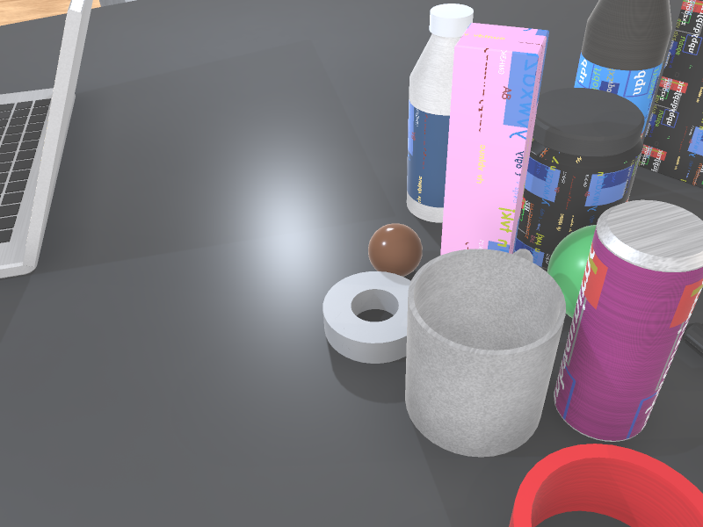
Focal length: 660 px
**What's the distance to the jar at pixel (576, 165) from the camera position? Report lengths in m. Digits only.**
0.424

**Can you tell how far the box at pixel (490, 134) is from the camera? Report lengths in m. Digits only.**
0.372

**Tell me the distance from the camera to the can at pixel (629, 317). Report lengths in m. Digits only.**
0.310

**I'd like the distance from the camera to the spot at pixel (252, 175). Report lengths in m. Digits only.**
0.605

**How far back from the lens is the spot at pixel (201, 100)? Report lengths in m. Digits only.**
0.729

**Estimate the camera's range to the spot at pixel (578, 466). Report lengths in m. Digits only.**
0.314

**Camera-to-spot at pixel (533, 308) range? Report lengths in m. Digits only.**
0.376

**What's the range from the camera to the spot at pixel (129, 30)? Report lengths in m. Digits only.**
0.906

